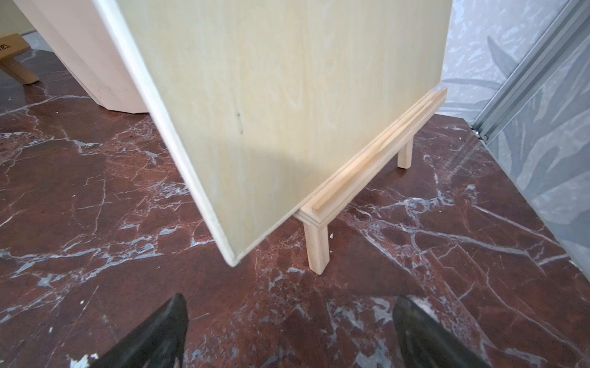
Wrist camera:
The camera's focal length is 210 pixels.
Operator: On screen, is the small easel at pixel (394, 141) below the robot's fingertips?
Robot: No.
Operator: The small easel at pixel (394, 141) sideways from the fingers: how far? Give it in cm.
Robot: Something like 8 cm to the right.
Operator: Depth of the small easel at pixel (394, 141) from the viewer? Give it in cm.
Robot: I'd say 16 cm.
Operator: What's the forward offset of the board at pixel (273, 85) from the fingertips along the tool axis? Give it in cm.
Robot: 3 cm forward.
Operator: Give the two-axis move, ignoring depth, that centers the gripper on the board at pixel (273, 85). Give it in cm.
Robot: The offset is 1 cm to the left and 8 cm up.
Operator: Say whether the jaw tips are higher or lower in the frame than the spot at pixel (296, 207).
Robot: The jaw tips are lower in the frame.
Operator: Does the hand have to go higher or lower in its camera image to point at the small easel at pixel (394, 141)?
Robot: Up from the camera's view.
